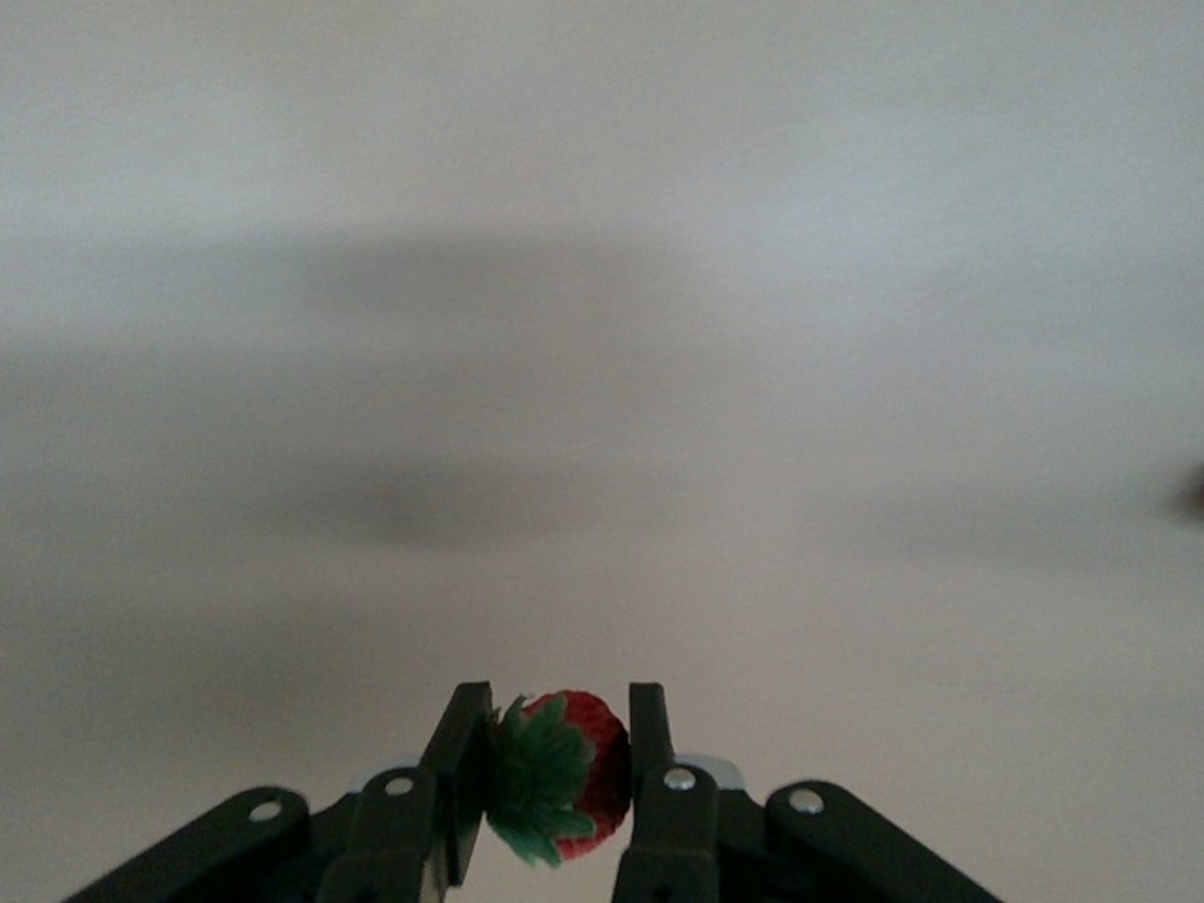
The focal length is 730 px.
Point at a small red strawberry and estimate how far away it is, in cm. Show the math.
Pixel: (565, 777)
Edge pixels: (551, 866), (567, 692)
Span in pixels = √((567 - 551)² + (866 - 692)²) = 175 px
True span ≈ 3.3 cm
Depth = focal length × true span / span in pixels = 730 × 3.3 / 175 = 13.8 cm
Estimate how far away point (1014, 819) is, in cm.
35.9
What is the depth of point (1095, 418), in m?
0.30
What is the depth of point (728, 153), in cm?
28.3
